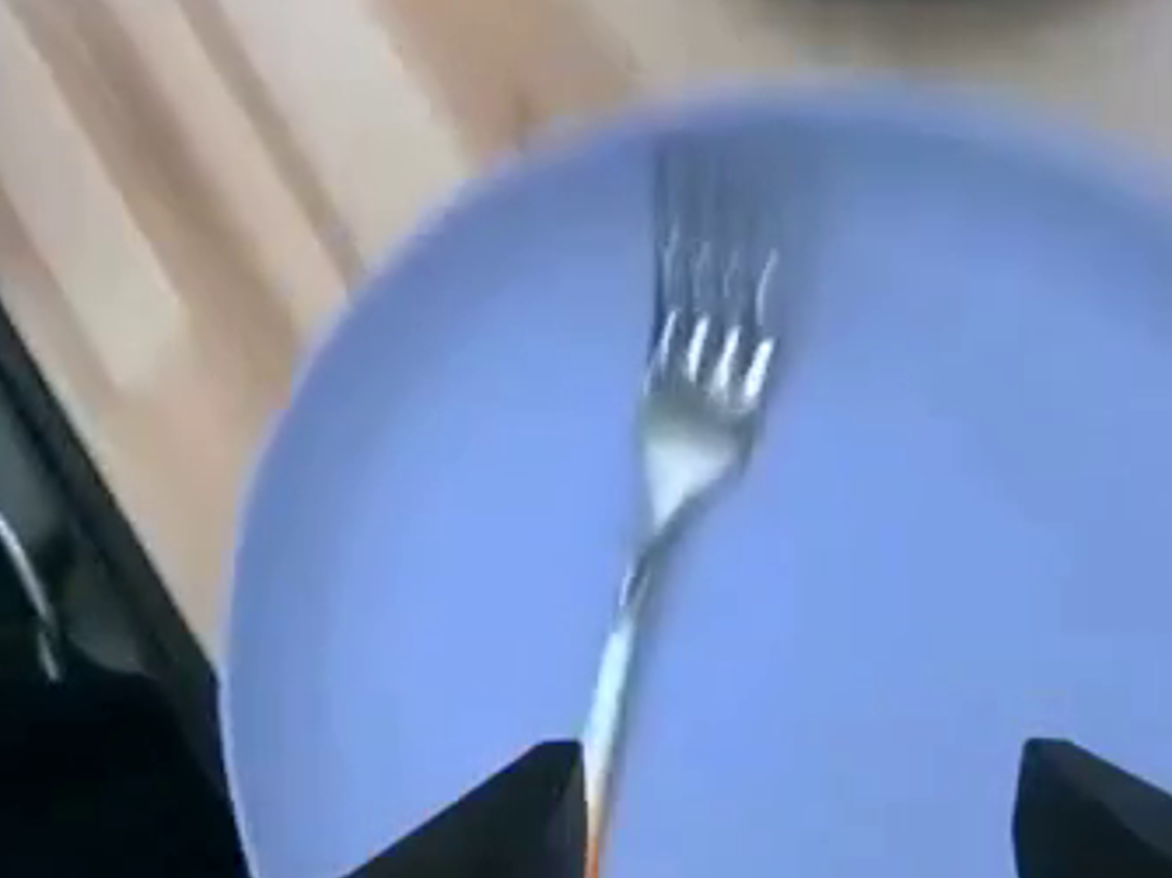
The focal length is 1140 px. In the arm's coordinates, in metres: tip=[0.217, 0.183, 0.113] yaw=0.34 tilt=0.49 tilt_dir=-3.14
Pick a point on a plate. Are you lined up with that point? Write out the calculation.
Plate: pixel (1068, 487)
Where the gripper would land: (1043, 582)
Gap right in the picture ~ 0.004 m
Gap up in the picture ~ 0.018 m
Picture right, in the arm's axes = (cos(yaw), sin(yaw)) = (cos(0.34), sin(0.34)) = (0.943, 0.333)
Picture up, in the arm's axes = (-sin(yaw), cos(yaw)) = (-0.333, 0.943)
Move = gap right * picture right + gap up * picture up = 0.004 * (0.943, 0.333) + 0.018 * (-0.333, 0.943) = (-0.002, 0.018) m
Goal = tip + move = (0.217, 0.183) + (-0.002, 0.018) = (0.215, 0.201) m
Distance to move = sqrt((-0.002)**2 + 0.018**2) = 0.018 m
Lined up (within 0.02 m)? 0.018 < 0.02, so yes
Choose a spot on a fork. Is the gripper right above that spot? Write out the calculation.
Fork: pixel (690, 379)
Where the gripper would land: (1043, 582)
Gap right in the picture ~ -0.072 m
Gap up in the picture ~ 0.037 m
Picture right, in the arm's axes = (cos(yaw), sin(yaw)) = (cos(0.34), sin(0.34)) = (0.943, 0.333)
Picture up, in the arm's axes = (-sin(yaw), cos(yaw)) = (-0.333, 0.943)
Move = gap right * picture right + gap up * picture up = -0.072 * (0.943, 0.333) + 0.037 * (-0.333, 0.943) = (-0.080, 0.011) m
Goal = tip + move = (0.217, 0.183) + (-0.080, 0.011) = (0.137, 0.194) m
Distance to move = sqrt((-0.080)**2 + 0.011**2) = 0.081 m
Lined up (within 0.02 m)? 0.081 >= 0.02, so no
